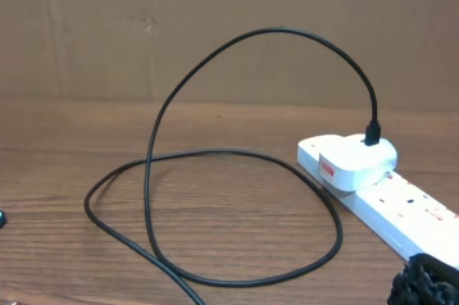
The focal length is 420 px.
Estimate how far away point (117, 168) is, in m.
0.48
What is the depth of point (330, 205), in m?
0.40
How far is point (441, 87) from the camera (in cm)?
58.3
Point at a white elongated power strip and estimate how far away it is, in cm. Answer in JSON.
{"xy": [414, 223], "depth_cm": 33.5}
